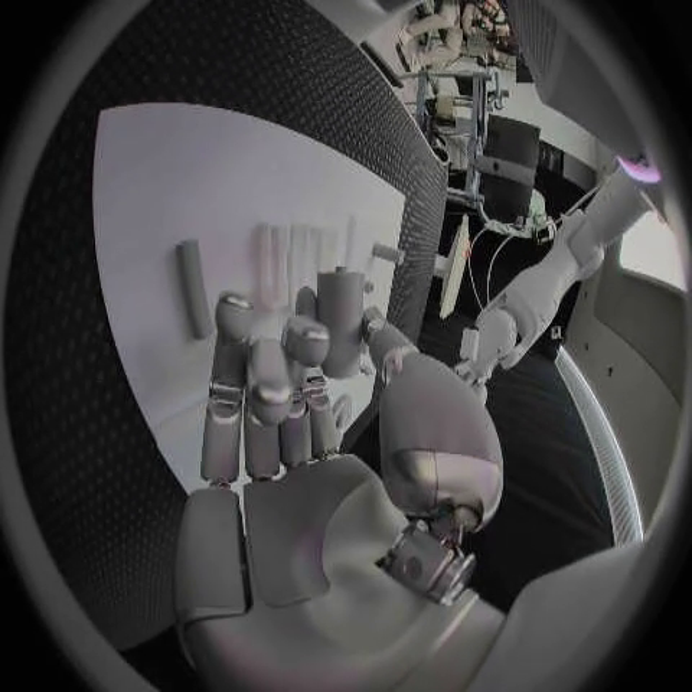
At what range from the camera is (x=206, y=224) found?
0.327 ft

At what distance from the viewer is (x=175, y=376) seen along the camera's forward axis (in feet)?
0.357

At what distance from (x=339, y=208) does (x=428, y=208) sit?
14.55 inches

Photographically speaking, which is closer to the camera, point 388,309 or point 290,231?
point 290,231

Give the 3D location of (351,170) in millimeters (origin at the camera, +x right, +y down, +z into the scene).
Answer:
(12, -156, 184)

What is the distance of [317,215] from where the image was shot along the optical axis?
171 millimetres

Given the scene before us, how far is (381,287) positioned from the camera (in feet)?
1.066

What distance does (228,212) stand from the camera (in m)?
0.108

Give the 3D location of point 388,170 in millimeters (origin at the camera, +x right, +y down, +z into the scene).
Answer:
(72, -210, 243)

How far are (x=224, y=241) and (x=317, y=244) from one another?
0.093m

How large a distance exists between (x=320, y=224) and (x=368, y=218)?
0.292 feet

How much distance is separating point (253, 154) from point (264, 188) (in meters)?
0.023

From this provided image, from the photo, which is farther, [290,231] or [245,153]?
[290,231]

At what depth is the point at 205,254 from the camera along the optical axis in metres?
0.106

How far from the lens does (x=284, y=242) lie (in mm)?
153

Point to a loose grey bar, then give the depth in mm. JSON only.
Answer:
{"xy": [191, 289], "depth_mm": 99}

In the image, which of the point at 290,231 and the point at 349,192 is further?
the point at 349,192

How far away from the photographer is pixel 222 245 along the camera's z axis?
0.113 meters

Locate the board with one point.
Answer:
(173, 189)
